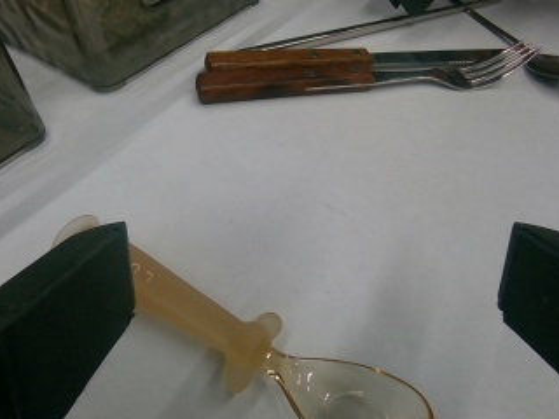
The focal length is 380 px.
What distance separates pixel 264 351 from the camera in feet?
0.39

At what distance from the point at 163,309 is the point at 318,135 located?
11.5 centimetres

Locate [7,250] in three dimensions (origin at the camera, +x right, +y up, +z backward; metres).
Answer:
(-0.102, -0.015, -0.142)

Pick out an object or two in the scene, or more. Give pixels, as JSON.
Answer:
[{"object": "amber-handled clear spoon", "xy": [200, 315]}]

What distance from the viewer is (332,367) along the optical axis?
12.4 cm

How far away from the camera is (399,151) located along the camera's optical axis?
19.0 cm

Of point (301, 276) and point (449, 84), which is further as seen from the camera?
point (449, 84)

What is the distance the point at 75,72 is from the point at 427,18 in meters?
0.24

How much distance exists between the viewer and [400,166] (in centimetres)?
18.3

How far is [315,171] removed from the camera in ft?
0.58

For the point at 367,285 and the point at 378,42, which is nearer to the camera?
the point at 367,285

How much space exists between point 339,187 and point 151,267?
0.09m

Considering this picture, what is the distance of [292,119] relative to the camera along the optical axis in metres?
0.20

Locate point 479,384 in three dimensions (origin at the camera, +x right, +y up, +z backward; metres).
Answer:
(0.066, -0.058, -0.124)

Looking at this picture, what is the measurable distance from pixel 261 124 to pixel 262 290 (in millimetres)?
91

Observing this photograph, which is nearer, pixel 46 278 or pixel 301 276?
pixel 46 278

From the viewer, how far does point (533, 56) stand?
236mm

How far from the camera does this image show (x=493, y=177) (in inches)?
7.23
